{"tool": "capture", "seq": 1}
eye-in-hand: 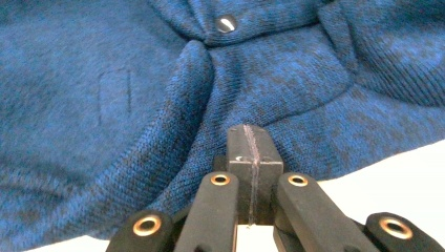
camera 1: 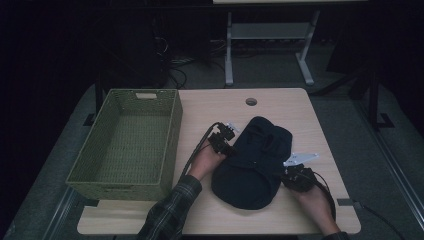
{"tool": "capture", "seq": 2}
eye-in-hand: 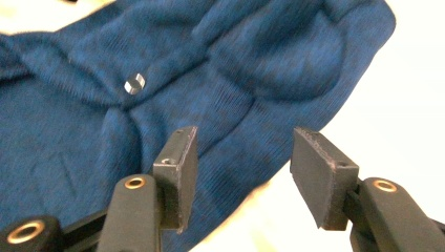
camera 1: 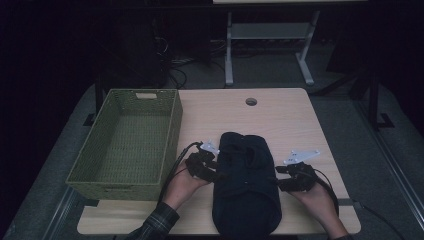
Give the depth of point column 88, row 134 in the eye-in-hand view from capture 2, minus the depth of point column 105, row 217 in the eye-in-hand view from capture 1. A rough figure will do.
2 in
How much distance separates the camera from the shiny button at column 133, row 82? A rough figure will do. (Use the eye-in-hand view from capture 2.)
around 6 in
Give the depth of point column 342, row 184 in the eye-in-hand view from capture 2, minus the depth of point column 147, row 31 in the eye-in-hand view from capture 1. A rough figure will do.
-3 in
